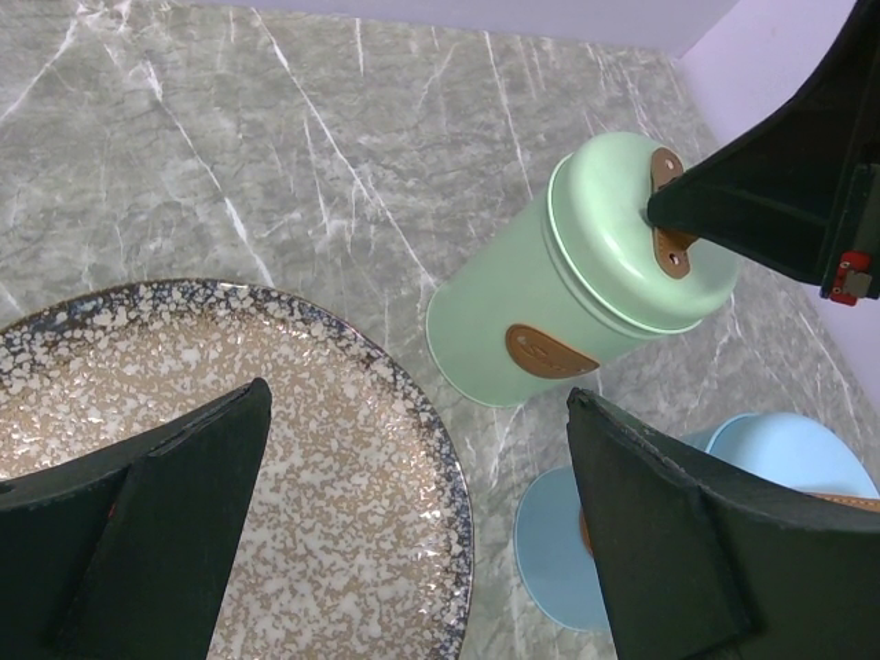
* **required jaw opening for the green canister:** 92 mm
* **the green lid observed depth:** 249 mm
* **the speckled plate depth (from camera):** 290 mm
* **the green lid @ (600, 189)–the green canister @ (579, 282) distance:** 44 mm
